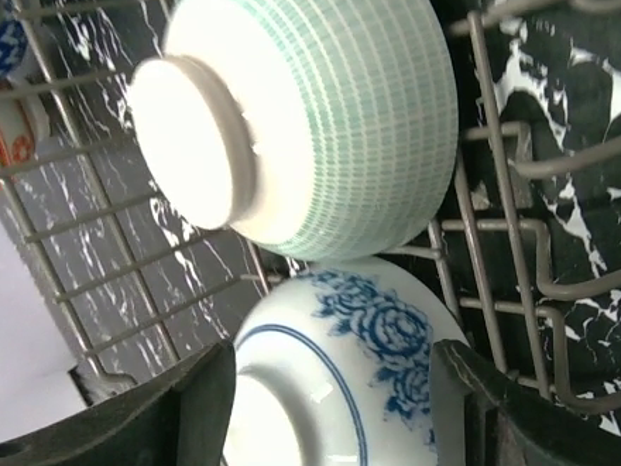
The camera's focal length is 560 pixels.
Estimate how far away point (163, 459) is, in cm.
9.0
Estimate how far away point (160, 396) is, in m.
0.098
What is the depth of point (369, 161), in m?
0.150
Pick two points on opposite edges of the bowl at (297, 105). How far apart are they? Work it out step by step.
Real span ≈ 9.5 cm
Edges: (129, 101), (456, 101)
Span in pixels = 456 − 129 = 327 px
